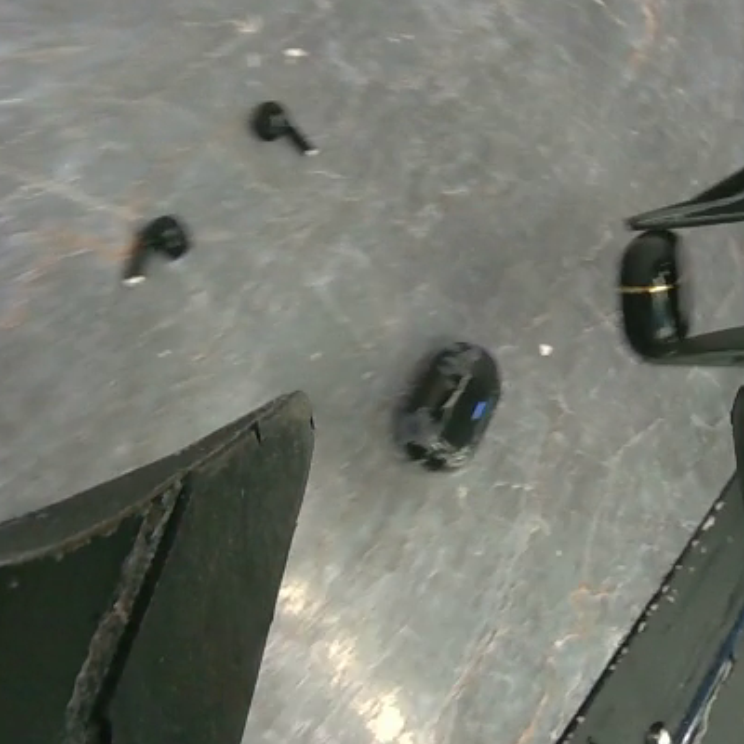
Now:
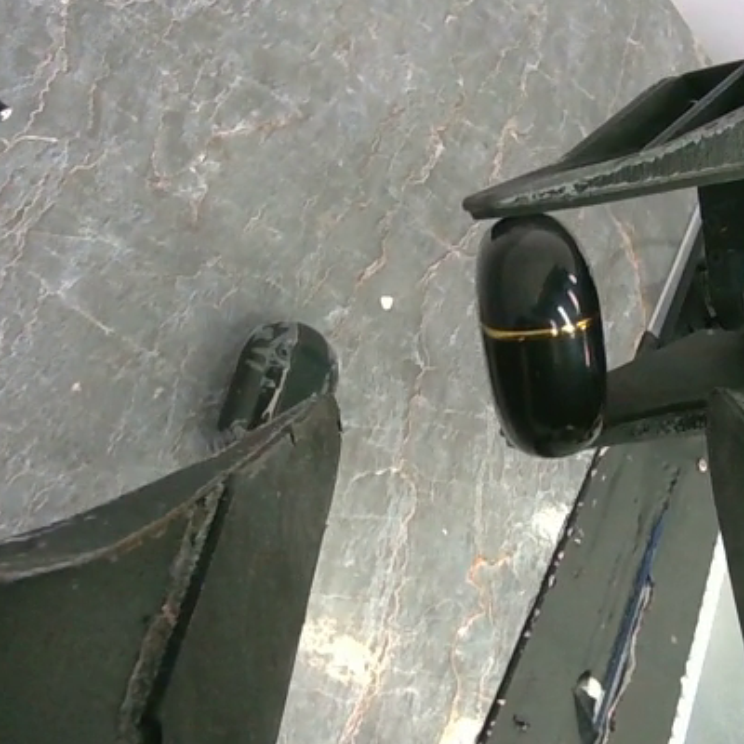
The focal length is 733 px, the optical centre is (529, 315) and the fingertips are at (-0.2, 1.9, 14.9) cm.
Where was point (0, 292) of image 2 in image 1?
[282, 276]
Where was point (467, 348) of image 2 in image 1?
[603, 404]
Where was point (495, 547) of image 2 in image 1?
[598, 580]
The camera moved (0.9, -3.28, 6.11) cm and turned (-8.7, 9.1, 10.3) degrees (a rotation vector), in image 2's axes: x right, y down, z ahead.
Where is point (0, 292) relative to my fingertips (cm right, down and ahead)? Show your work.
In image 1: (282, 276)
Lens distortion: small
Corrected for the turn = (282, 276) rotated by (8.7, -9.1, -10.3) degrees = (125, 216)
Disparity in x = 125 − 0 = 125 px
Pixels from centre = 125 − 529 = -404 px
Depth = (focal length × move right − pixels from centre × move ahead) ÷ disparity = (733 × 0.9 − (-404) × 6.11) ÷ 125 = (659.7 − (-2468.44)) ÷ 125 = 3128.14 ÷ 125 = 25.0 cm
Right of the camera ≈ -18.3 cm
Down from the camera ≈ -0.8 cm
Offset = (right, down, depth) − fingertips = (-18.3, -0.8, 25.0) − (-0.2, 1.9, 14.9) = (-18.1, -2.7, 10.1) cm
Would closing now pinch that exact spot? no
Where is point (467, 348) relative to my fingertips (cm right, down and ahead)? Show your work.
In image 1: (603, 404)
Lens distortion: small
Corrected for the turn = (603, 404) rotated by (8.7, -9.1, -10.3) degrees = (491, 288)
Disparity in y = 288 − 348 = -60 px
Pixels from centre = 288 − 315 = -27 px
Depth = (focal length × move down − pixels from centre × move ahead) ÷ disparity = (733 × (-3.28) − (-27) × 6.11) ÷ (-60) = (-2404.24 − (-164.97)) ÷ (-60) = -2239.27 ÷ (-60) = 37.3 cm
Right of the camera = (x − centre x) × depth ÷ focal length = (467 − 529) × 37.3 ÷ 733 = -3.2 cm
Down from the camera = (y − centre y) × depth ÷ focal length = (348 − 315) × 37.3 ÷ 733 = 1.7 cm
Offset = (right, down, depth) − fingertips = (-3.2, 1.7, 37.3) − (-0.2, 1.9, 14.9) = (-3.0, -0.2, 22.4) cm
Would closing now pinch that exact spot? no
